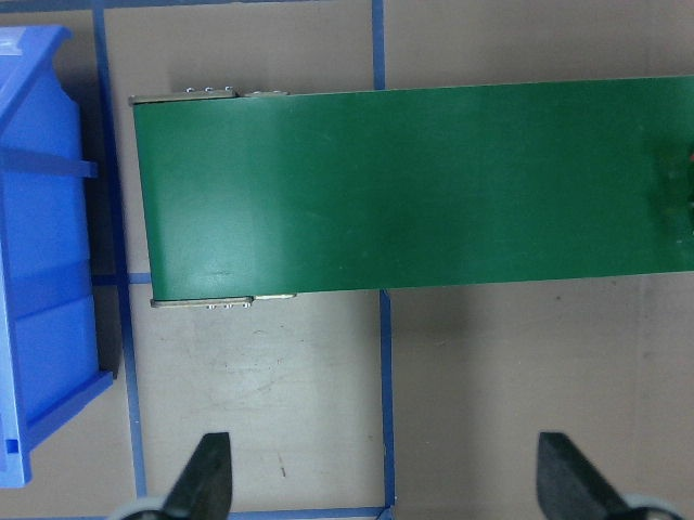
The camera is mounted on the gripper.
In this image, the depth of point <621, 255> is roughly 0.390 m.
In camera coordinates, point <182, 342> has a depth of 0.467 m.
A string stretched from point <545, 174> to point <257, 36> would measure 0.270 m.
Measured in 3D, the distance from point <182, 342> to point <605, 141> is 0.398 m.
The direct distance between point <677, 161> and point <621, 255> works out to 0.082 m.
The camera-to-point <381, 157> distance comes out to 0.379 m.
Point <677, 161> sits 0.385 m from the camera.
